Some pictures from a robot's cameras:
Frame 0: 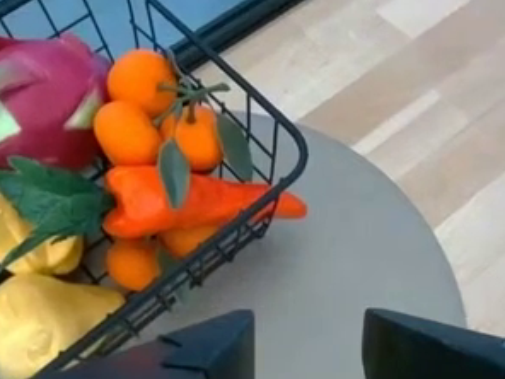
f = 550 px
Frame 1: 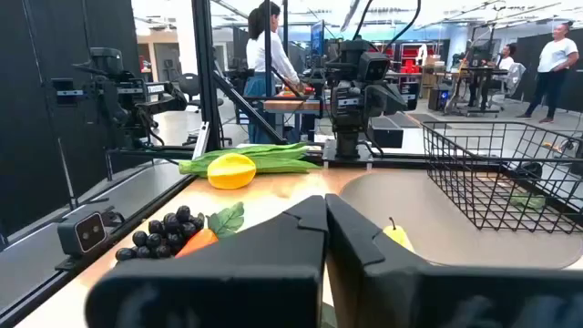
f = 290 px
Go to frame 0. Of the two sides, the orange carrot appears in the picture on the left.
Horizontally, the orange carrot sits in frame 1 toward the left.
